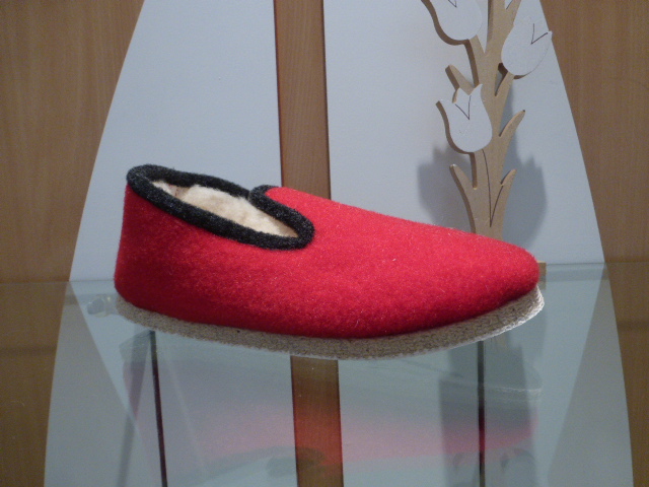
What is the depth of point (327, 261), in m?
0.222
